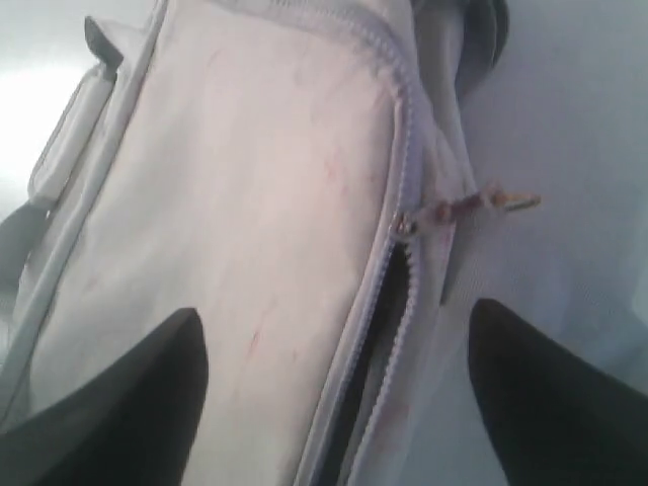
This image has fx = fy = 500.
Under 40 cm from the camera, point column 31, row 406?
Yes.

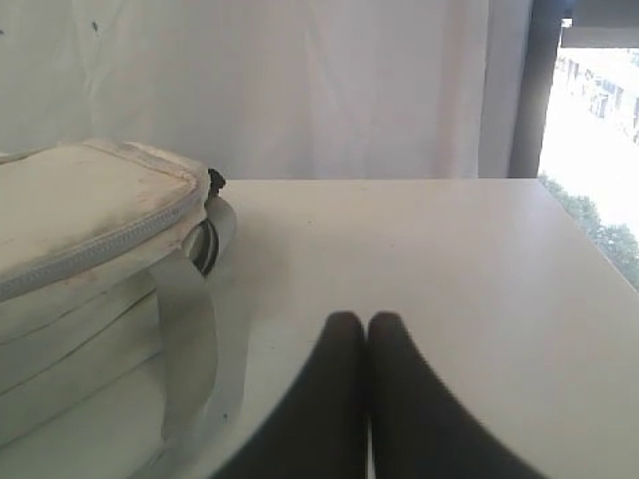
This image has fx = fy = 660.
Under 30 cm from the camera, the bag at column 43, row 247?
No.

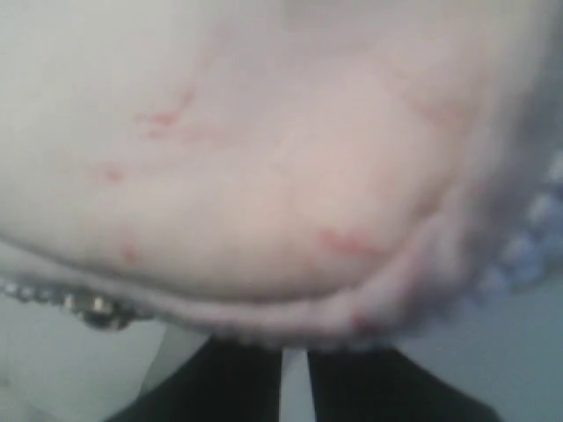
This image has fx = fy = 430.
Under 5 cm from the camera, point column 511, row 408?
No.

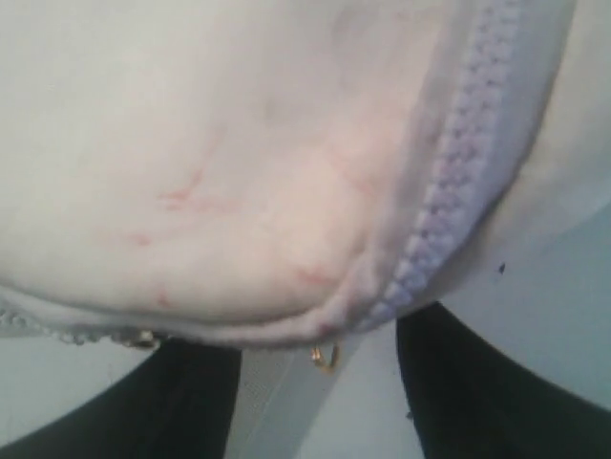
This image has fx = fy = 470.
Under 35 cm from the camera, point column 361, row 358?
Yes.

